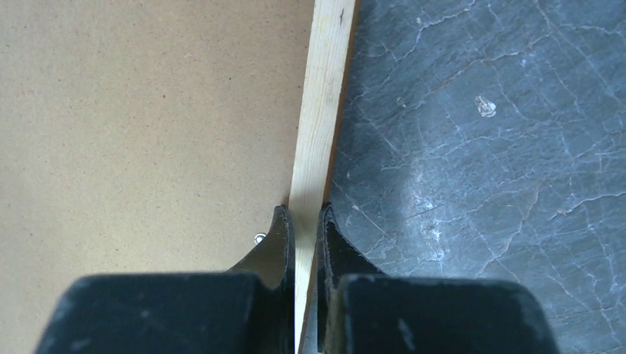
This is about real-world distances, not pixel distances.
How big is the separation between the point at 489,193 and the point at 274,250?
10.3 centimetres

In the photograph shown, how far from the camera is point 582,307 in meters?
0.148

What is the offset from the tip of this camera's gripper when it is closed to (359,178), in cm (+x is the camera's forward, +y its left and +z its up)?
(0.2, -2.5, 1.6)

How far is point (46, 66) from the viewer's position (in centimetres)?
16.7

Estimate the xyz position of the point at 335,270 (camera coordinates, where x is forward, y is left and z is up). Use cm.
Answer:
(7.7, -0.6, -2.2)

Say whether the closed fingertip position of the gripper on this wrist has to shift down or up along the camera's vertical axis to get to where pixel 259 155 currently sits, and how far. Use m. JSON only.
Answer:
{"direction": "up", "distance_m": 0.028}

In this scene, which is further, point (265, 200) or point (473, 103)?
point (265, 200)

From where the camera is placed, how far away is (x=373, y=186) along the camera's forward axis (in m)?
0.151

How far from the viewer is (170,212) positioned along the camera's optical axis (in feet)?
0.587

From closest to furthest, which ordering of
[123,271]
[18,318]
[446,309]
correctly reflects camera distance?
1. [446,309]
2. [123,271]
3. [18,318]

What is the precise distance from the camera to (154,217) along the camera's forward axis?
0.599ft

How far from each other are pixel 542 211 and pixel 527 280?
0.116ft

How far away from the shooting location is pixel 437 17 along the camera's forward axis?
0.127 m

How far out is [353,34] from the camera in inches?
5.16

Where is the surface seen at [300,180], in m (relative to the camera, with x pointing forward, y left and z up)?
(0.145, 0.005, -0.001)

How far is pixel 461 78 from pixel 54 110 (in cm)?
20.7

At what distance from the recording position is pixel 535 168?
0.442ft

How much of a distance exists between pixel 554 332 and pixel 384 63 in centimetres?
15.2

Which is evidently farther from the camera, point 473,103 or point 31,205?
point 31,205

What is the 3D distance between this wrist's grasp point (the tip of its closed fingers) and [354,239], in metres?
0.030

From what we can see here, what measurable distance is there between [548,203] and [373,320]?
0.473 ft

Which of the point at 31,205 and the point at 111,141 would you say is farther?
the point at 31,205

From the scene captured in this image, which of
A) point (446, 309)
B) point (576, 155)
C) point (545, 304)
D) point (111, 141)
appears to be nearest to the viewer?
point (446, 309)

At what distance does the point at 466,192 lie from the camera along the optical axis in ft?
0.470

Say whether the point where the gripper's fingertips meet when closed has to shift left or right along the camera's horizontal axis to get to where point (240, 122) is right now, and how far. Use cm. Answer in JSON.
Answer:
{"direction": "left", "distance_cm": 3.3}

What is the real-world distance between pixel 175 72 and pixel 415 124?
0.116 meters

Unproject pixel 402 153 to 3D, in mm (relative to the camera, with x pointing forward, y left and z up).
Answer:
(144, -41, 11)
